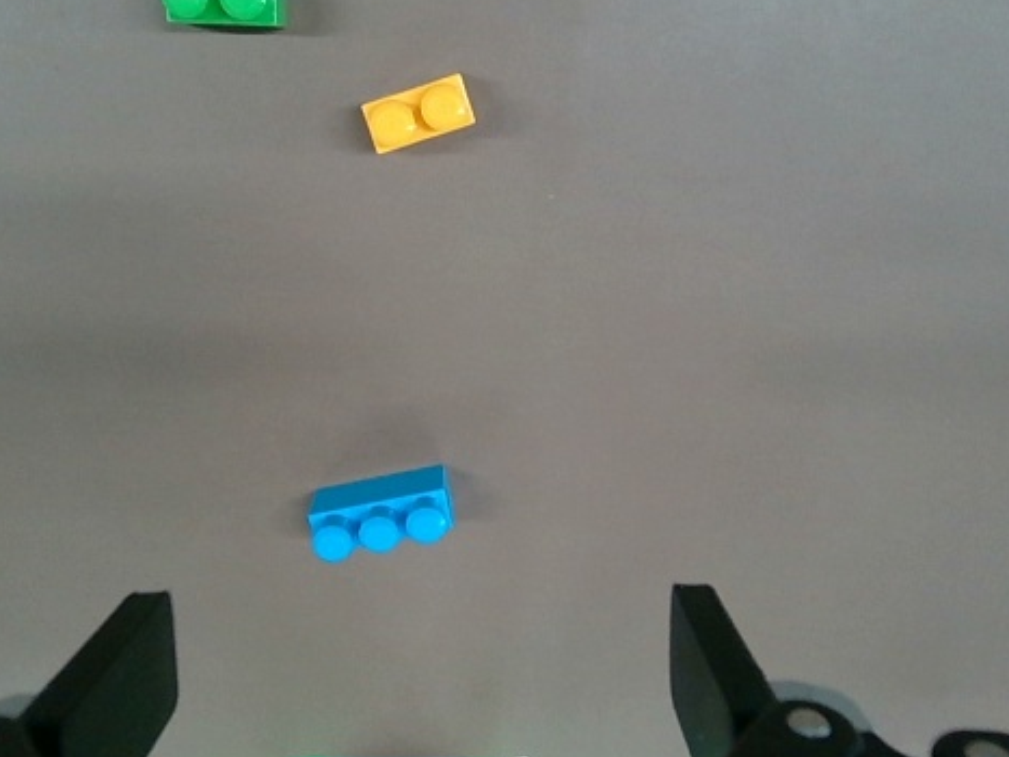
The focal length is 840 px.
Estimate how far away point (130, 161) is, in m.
0.532
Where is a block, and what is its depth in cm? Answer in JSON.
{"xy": [379, 513], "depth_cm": 55.7}
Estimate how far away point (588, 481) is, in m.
0.612
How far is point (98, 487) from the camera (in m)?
0.591
